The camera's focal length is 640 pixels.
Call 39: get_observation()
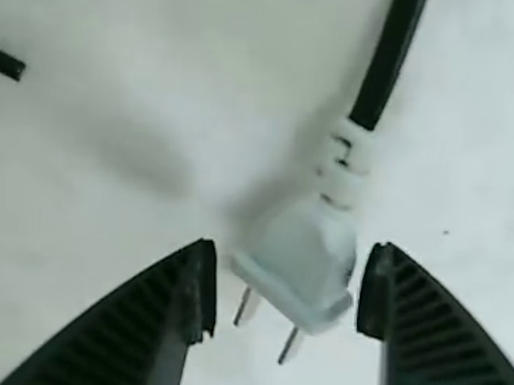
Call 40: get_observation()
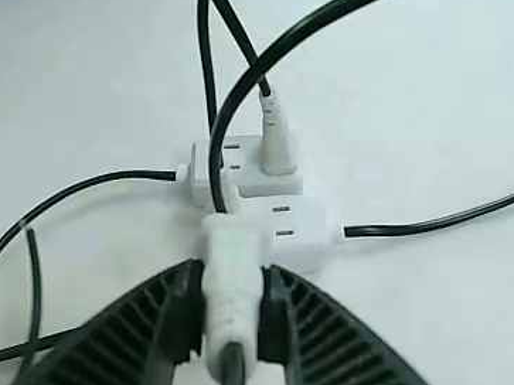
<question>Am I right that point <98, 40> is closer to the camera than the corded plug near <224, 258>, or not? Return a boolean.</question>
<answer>False</answer>
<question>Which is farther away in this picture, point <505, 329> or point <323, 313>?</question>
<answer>Point <505, 329></answer>
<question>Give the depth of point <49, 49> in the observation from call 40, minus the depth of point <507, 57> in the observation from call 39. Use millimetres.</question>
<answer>241 millimeters</answer>
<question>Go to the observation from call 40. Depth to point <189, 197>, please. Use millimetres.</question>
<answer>About 287 millimeters</answer>
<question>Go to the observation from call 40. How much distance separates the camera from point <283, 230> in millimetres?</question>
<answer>About 264 millimeters</answer>
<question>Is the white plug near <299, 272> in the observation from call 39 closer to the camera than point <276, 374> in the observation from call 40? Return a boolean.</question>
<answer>True</answer>
